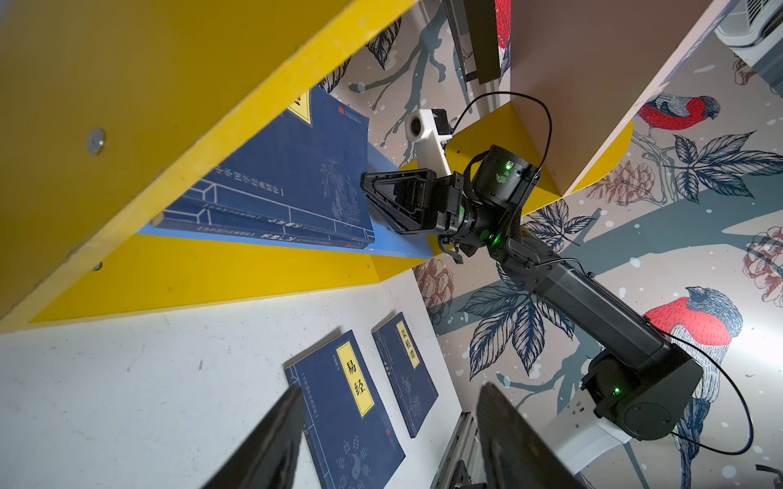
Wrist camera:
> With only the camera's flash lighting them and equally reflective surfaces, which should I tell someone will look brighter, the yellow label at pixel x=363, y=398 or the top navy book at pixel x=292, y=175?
the top navy book
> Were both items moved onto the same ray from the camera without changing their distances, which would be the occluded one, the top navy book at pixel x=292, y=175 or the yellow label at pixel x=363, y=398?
the yellow label
